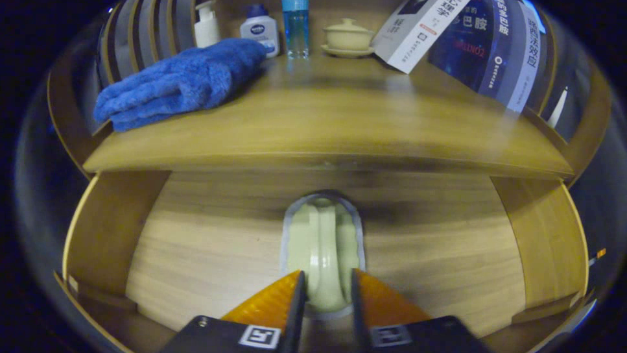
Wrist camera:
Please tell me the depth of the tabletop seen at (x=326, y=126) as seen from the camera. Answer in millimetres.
143 mm

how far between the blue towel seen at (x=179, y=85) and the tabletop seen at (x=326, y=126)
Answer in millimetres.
131 mm

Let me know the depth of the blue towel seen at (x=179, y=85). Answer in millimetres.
136 mm

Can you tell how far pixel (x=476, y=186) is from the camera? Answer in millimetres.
221 mm

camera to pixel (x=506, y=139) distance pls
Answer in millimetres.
137 mm

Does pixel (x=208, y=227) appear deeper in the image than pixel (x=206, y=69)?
Yes

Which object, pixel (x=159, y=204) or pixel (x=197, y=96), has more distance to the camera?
Pixel (x=159, y=204)

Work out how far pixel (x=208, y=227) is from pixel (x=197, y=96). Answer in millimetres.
156 mm

